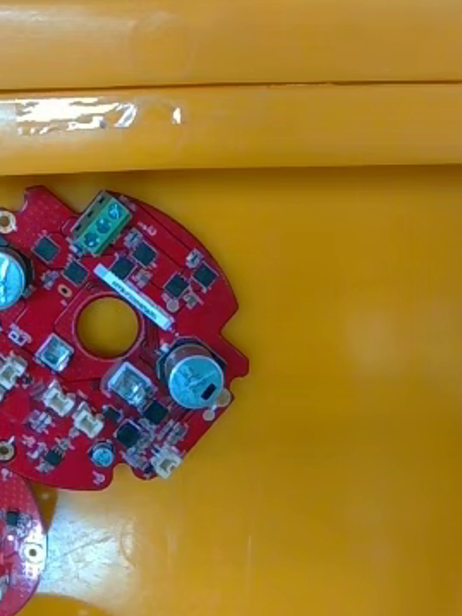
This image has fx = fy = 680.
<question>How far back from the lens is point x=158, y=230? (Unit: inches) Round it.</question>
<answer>8in</answer>
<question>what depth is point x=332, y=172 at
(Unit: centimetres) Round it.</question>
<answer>20cm</answer>
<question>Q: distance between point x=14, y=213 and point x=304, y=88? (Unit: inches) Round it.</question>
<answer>4in</answer>
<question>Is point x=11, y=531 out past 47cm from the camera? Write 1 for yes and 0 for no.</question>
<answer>0</answer>
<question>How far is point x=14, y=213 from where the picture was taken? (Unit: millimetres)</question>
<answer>190mm</answer>
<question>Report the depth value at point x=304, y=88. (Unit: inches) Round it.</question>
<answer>5in</answer>
